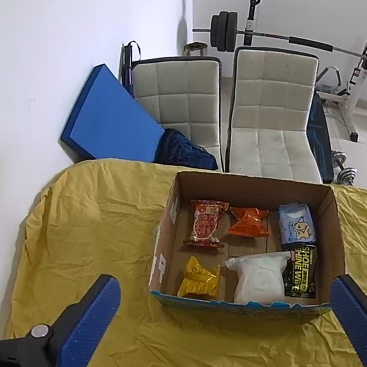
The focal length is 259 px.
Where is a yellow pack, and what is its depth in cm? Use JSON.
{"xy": [198, 280], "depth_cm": 44.2}
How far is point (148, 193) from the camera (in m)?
0.602
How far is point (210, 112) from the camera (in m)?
1.027
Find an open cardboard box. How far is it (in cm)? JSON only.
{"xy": [334, 235], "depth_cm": 46.6}
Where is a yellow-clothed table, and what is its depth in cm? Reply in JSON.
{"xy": [87, 235], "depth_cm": 51.4}
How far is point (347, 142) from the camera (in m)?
1.874
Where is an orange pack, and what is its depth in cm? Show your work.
Pixel: (248, 221)
Endpoints: (248, 208), (248, 237)
Size in pixels = 237 − 208 = 29 px
True size ≈ 5.9 cm
Depth = focal length × true size ÷ size in pixels = 259 × 5.9 ÷ 29 = 52.7 cm
